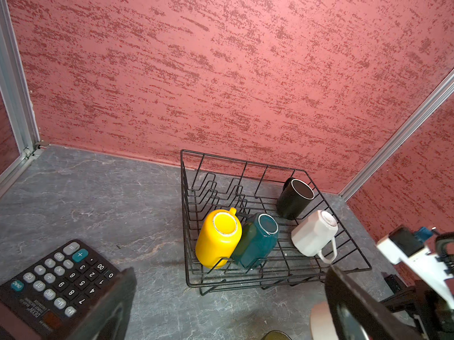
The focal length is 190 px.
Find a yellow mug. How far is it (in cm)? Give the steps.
Pixel: (219, 236)
Edges: (200, 230), (237, 243)
Size in the image = sqrt((237 - 200)**2 + (243 - 230)**2) = 39 px
Real size ~ 7.5 cm
Distance = focal length * real size / size in the image = 190 * 7.5 / 39 = 36.5 cm
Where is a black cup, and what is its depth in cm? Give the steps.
Pixel: (297, 195)
Edges: (278, 214), (305, 183)
Size in the image = sqrt((305 - 278)**2 + (214 - 183)**2) = 41 px
Real size ~ 12.6 cm
Distance = focal length * real size / size in the image = 190 * 12.6 / 41 = 58.4 cm
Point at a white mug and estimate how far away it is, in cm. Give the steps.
Pixel: (314, 233)
Edges: (303, 254), (337, 223)
Size in the image = sqrt((337 - 303)**2 + (254 - 223)**2) = 46 px
Real size ~ 12.2 cm
Distance = focal length * real size / size in the image = 190 * 12.2 / 46 = 50.4 cm
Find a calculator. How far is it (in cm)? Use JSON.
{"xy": [26, 308], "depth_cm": 27.1}
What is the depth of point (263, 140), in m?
0.668
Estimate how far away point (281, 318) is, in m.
0.415
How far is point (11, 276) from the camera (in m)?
0.309
